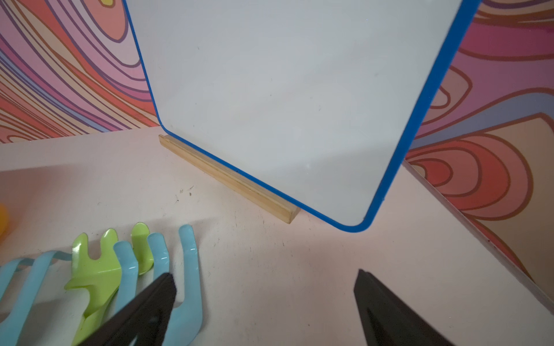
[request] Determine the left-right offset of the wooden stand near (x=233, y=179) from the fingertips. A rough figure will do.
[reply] Left: 4 centimeters
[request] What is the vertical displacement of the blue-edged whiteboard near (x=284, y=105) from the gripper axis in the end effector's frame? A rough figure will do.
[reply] Up: 7 centimeters
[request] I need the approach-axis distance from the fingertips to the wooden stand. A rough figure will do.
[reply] 12 centimeters
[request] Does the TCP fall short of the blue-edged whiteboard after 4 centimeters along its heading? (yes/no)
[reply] Yes
